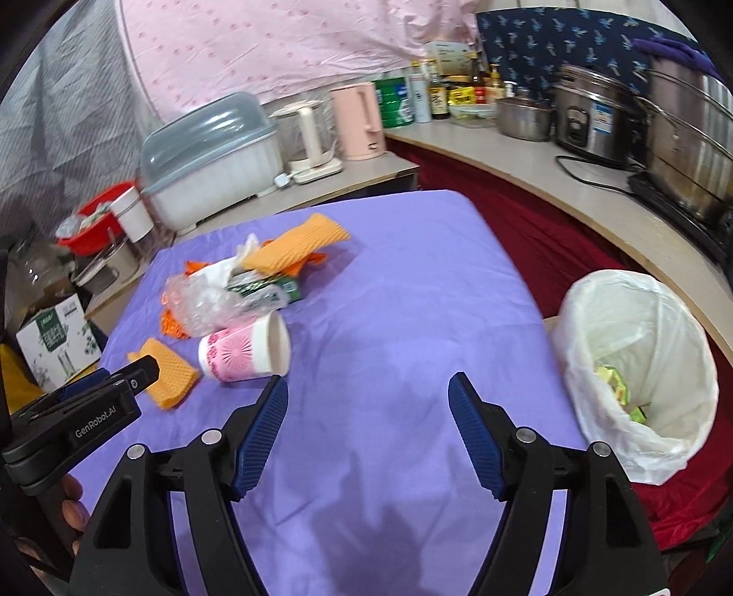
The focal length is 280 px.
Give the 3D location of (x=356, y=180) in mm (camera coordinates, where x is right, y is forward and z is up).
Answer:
(-32, 665, 322)

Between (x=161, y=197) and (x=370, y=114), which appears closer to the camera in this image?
(x=161, y=197)

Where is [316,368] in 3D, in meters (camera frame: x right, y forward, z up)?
(-0.052, 0.276, -0.060)

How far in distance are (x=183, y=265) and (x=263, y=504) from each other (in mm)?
463

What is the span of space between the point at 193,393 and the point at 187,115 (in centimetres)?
72.6

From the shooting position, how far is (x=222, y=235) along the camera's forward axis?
502 millimetres

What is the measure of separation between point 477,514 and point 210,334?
0.297m

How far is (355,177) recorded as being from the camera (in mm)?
684

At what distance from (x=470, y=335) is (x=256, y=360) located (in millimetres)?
209

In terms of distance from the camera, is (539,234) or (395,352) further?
(539,234)

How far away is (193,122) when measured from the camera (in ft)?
1.724

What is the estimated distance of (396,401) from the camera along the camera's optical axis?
242 millimetres

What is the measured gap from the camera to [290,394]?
0.258 metres

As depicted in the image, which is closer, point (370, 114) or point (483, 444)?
point (483, 444)

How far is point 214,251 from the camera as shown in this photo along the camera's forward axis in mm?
466

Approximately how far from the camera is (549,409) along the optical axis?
20.8 centimetres

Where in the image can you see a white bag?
(642, 367)

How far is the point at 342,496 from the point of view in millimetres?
189
